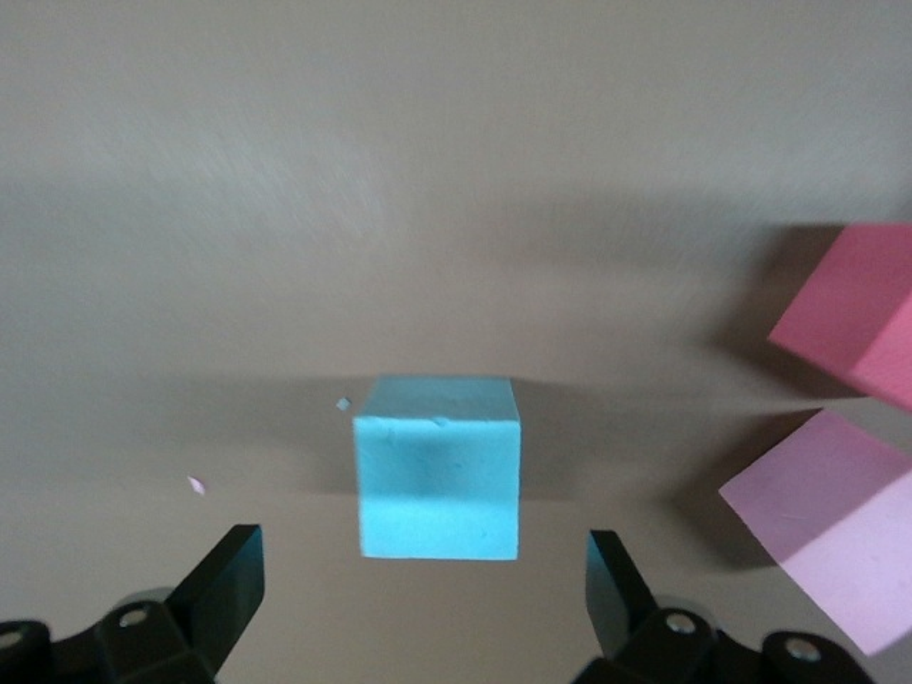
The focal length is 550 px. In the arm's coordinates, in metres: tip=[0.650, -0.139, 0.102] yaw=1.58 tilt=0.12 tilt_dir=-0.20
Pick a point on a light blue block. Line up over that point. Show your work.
Light blue block: pixel (435, 438)
Spot straight below the gripper: (436, 484)
Offset right in the picture ≈ 0.000 m
Offset up in the picture ≈ 0.019 m
Picture right, in the arm's axes = (cos(yaw), sin(yaw)) = (cos(1.58), sin(1.58)) = (-0.009, 1.000)
Picture up, in the arm's axes = (-sin(yaw), cos(yaw)) = (-1.000, -0.009)
Move = offset right * picture right + offset up * picture up = 0.000 * (-0.009, 1.000) + 0.019 * (-1.000, -0.009) = (-0.019, 0.000) m
New position = tip + move = (0.650, -0.139) + (-0.019, 0.000) = (0.631, -0.139) m
Length of the move = sqrt((-0.019)^2 + 0.000^2) = 0.019 m
Lined up before moving (within 0.02 m)? 0.019 < 0.02, so yes
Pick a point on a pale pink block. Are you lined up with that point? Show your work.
Pale pink block: pixel (824, 502)
Spot straight below the gripper: (436, 484)
Offset right in the picture ≈ 0.156 m
Offset up in the picture ≈ -0.016 m
Picture right, in the arm's axes = (cos(yaw), sin(yaw)) = (cos(1.58), sin(1.58)) = (-0.009, 1.000)
Picture up, in the arm's axes = (-sin(yaw), cos(yaw)) = (-1.000, -0.009)
Move = offset right * picture right + offset up * picture up = 0.156 * (-0.009, 1.000) + (-0.016) * (-1.000, -0.009) = (0.015, 0.156) m
New position = tip + move = (0.650, -0.139) + (0.015, 0.156) = (0.665, 0.017) m
Length of the move = sqrt(0.015^2 + 0.156^2) = 0.157 m
Lined up (within 0.02 m)? 0.157 >= 0.02, so no
